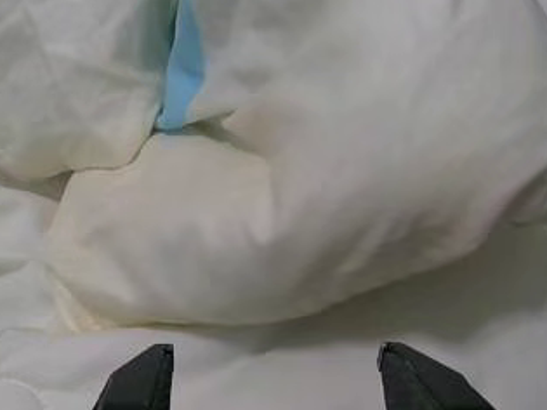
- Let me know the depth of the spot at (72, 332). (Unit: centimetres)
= 22.3
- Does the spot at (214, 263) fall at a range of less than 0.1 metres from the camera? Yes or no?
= no
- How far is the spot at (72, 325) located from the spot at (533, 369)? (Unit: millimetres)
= 153
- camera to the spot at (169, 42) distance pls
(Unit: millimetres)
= 240
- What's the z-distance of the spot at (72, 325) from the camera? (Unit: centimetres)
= 22.4
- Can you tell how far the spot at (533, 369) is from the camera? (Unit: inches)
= 9.1
